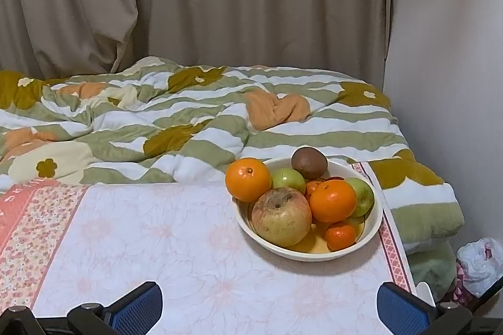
Input: need width of the big yellow-red apple seen at [282, 217]
(in centimeters)
Output: 6.9 centimeters
Input: Roughly how far is the brown kiwi seen at [309, 162] from the small mandarin seen at [340, 235] in the actual scene, in centimeters?
Output: 12.1 centimeters
Input: Which sits closer to the camera, the brown kiwi seen at [309, 162] or the big yellow-red apple seen at [282, 217], in this frame?
Output: the big yellow-red apple
Input: Looking at this photo, what's the depth of the floral cloth seen at [181, 262], in centimeters?
Output: 40.8 centimeters
Input: how far away is the white bowl seen at [311, 256] from the camera in this shot
(in centimeters)
Output: 37.7 centimeters
